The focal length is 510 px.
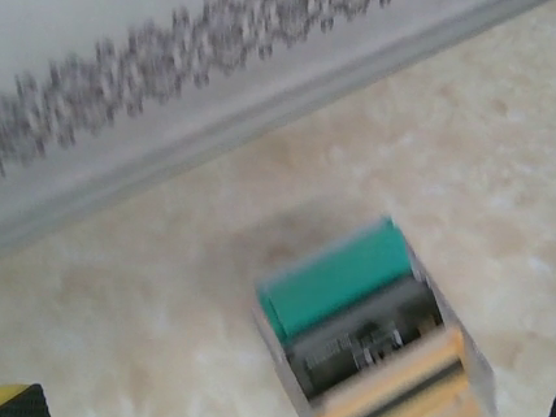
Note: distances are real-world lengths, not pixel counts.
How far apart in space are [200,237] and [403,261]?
0.554 ft

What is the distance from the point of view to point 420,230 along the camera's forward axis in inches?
14.77

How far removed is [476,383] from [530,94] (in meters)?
0.261

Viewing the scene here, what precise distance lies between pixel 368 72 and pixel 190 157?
17.9 cm

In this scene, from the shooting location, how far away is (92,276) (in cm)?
39.4

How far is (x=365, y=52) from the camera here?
0.475 metres

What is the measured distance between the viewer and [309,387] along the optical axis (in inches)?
10.84

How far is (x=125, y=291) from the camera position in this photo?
0.383m

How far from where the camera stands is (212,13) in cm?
39.0

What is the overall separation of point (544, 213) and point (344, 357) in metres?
0.199

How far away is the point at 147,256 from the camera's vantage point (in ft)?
1.300

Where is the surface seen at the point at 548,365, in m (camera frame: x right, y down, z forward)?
(0.171, 0.099, 0.312)

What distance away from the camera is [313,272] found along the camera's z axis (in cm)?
28.8

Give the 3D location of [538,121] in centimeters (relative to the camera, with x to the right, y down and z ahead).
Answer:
(21.3, -7.1, 41.2)

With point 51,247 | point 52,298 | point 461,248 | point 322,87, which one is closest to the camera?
point 461,248

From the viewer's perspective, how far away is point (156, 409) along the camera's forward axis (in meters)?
0.333

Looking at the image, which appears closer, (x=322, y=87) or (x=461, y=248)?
(x=461, y=248)

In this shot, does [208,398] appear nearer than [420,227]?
Yes

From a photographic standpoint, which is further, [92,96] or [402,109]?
[402,109]

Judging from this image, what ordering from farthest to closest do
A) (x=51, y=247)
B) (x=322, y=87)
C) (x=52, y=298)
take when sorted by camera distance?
(x=322, y=87)
(x=51, y=247)
(x=52, y=298)

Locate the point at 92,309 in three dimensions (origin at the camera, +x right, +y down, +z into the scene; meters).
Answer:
(-0.137, 0.075, 0.378)

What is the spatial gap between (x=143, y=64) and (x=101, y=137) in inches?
2.92

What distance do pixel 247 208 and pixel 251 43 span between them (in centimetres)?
13.7
